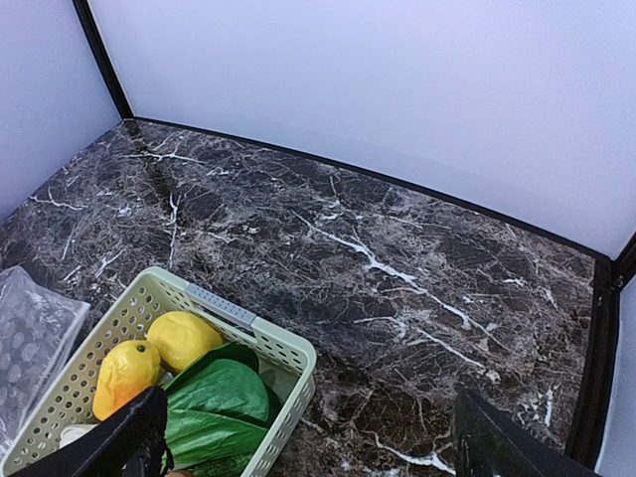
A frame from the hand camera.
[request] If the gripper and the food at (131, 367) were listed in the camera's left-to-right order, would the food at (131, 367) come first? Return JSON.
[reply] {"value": "yes"}
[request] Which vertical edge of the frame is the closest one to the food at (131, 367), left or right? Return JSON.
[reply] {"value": "left"}
